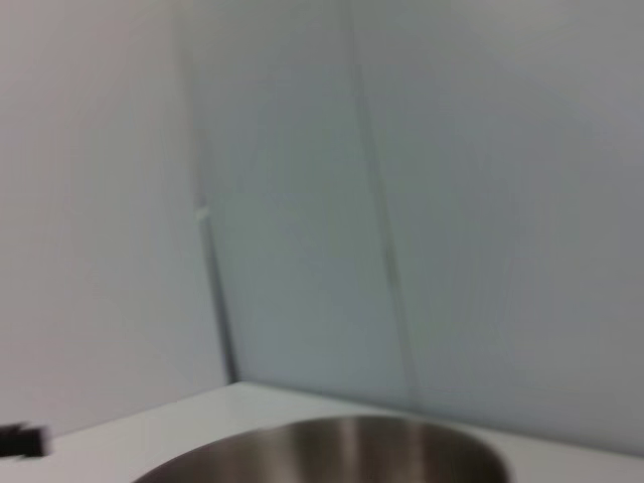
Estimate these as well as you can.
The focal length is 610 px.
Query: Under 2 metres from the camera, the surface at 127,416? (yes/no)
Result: Yes
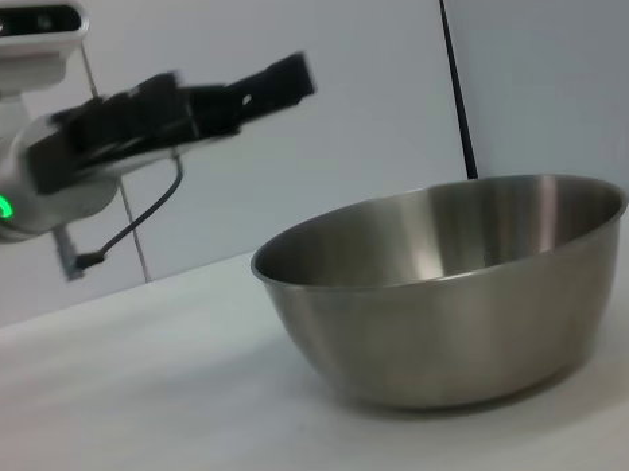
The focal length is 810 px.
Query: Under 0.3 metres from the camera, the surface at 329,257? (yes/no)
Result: No
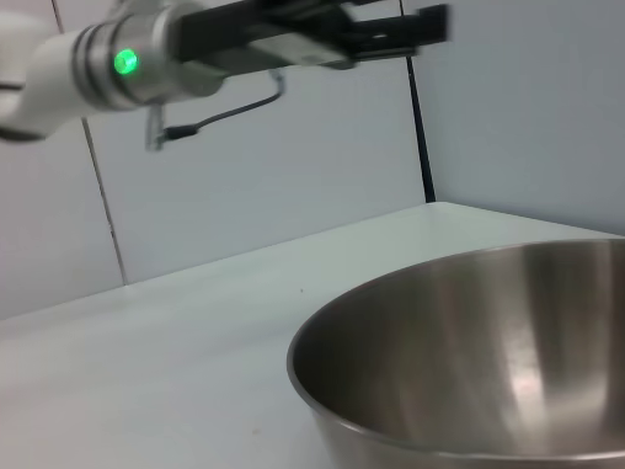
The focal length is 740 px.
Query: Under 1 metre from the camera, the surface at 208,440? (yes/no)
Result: Yes
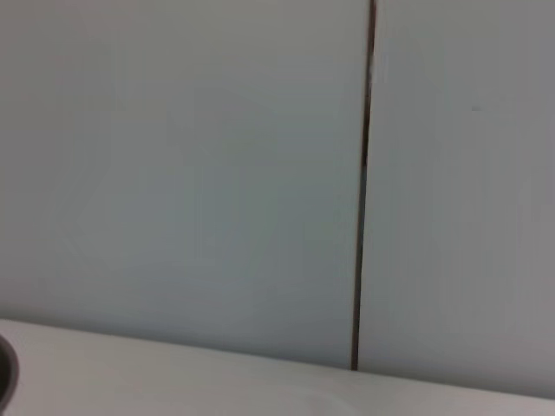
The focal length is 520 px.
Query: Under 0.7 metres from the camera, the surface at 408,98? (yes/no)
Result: Yes
